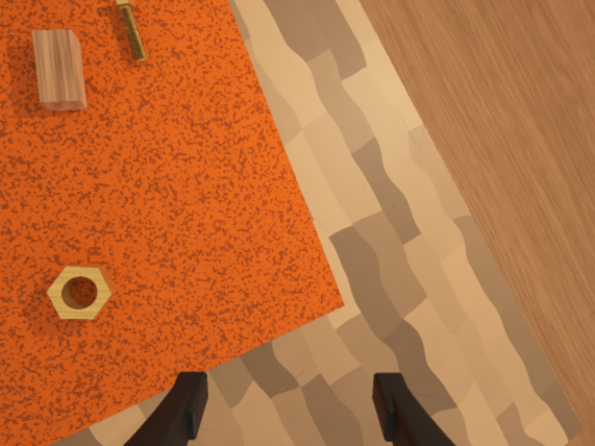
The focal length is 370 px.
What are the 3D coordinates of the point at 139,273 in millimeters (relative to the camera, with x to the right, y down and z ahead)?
(-131, 42, 306)

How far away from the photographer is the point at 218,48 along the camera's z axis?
0.326 meters

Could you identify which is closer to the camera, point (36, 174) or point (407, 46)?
point (36, 174)

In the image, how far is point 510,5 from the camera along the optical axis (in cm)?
132.2

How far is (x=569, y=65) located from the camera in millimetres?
1379

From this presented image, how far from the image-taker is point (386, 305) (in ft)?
1.188

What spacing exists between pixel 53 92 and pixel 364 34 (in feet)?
0.909

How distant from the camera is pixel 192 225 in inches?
12.50

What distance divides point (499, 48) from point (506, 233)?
0.641 m

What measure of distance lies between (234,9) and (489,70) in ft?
4.071

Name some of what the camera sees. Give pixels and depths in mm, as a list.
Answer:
- bolt (130,26): 297 mm
- nut (67,299): 281 mm
- block (59,70): 276 mm

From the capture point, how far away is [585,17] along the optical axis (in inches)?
55.24

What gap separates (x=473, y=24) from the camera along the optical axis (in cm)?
128.2

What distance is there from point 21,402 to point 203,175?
22.4cm

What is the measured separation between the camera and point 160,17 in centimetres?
31.5

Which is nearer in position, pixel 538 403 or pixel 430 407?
pixel 430 407

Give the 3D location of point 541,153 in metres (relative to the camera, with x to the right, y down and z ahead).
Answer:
(0.855, -0.244, 1.338)
